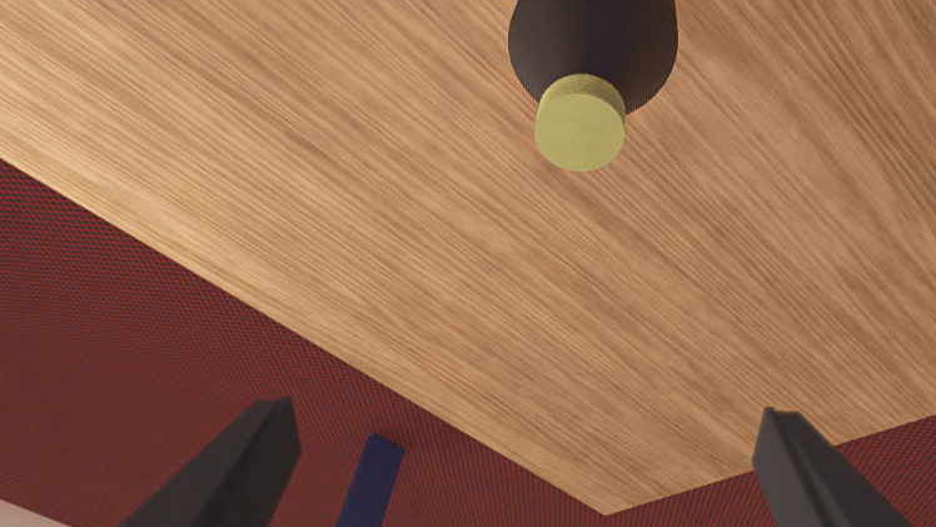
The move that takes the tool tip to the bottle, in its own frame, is 2 centimeters right, 4 centimeters up and 15 centimeters forward.
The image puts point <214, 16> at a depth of 43 centimeters.
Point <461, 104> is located 38 centimeters from the end effector's fingertips.
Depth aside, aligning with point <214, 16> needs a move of 22 centimeters left and 2 centimeters up.
